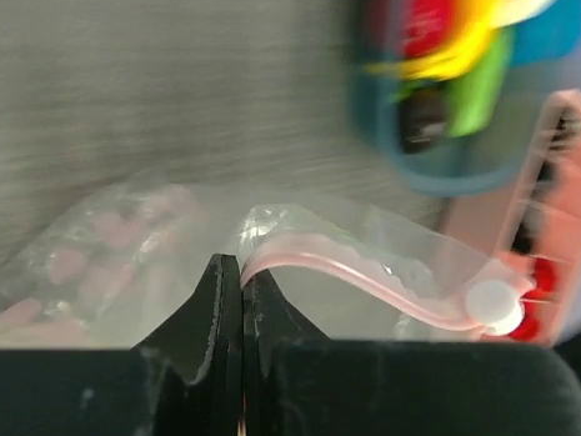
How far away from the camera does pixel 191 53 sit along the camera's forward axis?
1.133ft

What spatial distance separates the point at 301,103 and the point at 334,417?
405 mm

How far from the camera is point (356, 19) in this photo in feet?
1.401

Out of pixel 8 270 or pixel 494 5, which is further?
pixel 494 5

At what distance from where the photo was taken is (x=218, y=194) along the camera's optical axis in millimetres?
396

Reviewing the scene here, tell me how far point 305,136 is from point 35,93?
0.737 feet

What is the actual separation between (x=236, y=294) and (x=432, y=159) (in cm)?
46.9

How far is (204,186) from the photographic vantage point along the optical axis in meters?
0.385

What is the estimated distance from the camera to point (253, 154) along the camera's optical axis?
1.330 ft

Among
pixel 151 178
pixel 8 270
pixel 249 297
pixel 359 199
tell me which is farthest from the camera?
pixel 359 199

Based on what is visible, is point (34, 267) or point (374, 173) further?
point (374, 173)

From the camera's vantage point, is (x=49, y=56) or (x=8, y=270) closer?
(x=49, y=56)

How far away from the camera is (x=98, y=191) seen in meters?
0.332

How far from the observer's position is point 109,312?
1.182 ft

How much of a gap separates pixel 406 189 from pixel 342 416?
20.92 inches

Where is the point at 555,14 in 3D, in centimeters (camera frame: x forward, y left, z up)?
(61.2, -32.1, 24.8)

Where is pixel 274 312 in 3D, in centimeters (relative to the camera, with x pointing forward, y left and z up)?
(9.6, 0.3, -1.8)

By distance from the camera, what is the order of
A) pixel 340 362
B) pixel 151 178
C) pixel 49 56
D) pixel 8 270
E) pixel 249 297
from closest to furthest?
pixel 340 362 → pixel 249 297 → pixel 49 56 → pixel 8 270 → pixel 151 178

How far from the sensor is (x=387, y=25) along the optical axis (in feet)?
1.216

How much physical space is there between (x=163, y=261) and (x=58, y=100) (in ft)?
0.471

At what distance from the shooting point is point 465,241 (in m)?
0.575

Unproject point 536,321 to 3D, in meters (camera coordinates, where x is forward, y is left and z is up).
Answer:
(0.695, -0.333, -0.141)

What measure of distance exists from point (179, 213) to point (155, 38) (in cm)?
13.0
